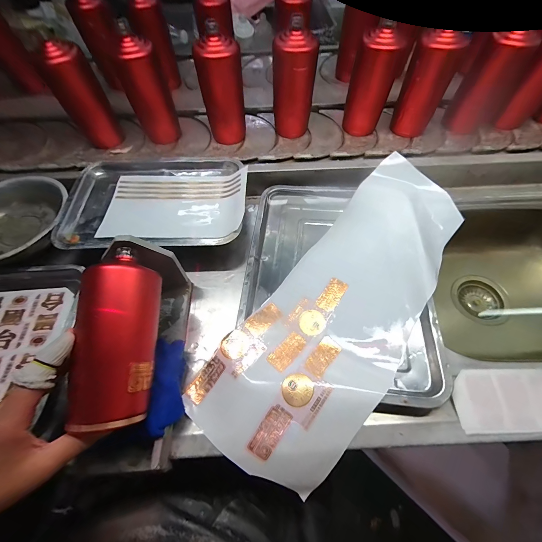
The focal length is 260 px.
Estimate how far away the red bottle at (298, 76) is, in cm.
53.0
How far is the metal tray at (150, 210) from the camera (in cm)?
47.0
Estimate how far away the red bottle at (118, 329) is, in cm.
29.0
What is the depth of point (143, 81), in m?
0.495
